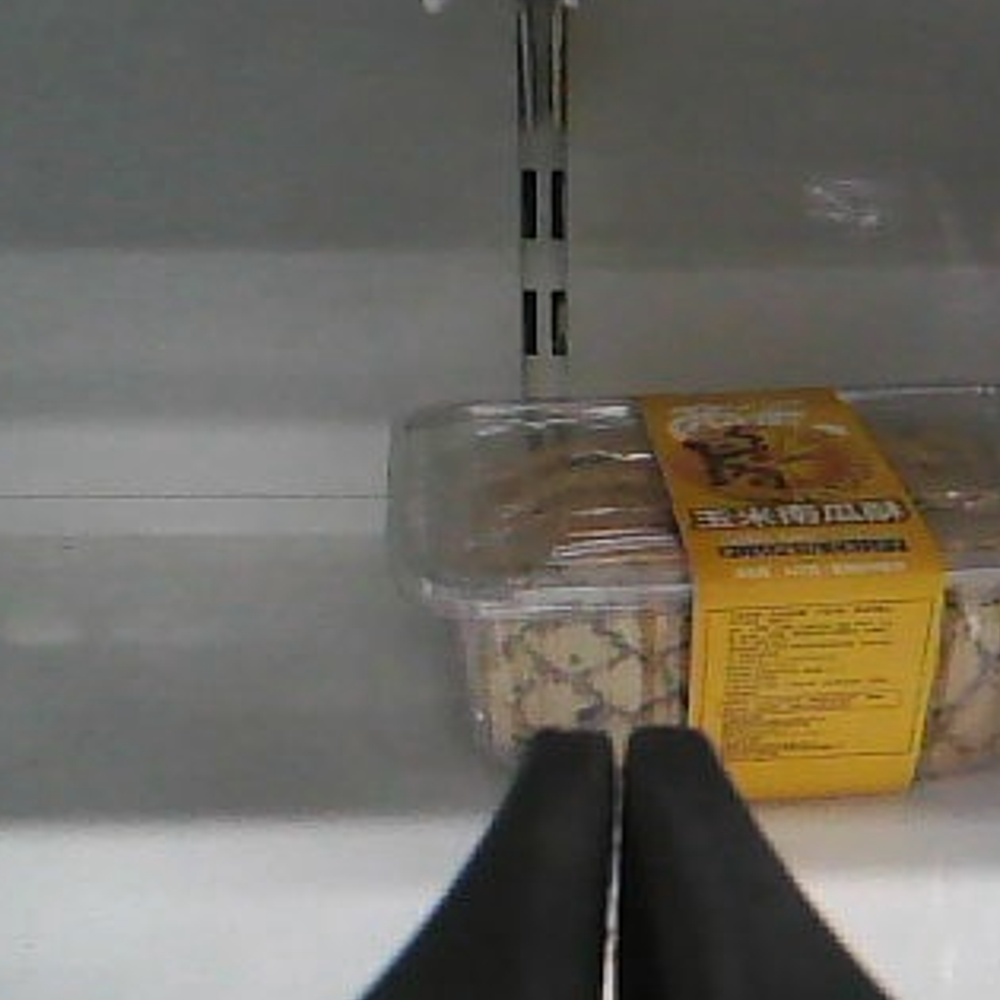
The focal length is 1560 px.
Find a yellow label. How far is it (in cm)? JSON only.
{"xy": [782, 579], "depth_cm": 44.2}
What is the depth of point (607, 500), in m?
0.49
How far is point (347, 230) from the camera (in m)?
0.63
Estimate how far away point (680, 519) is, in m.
0.47
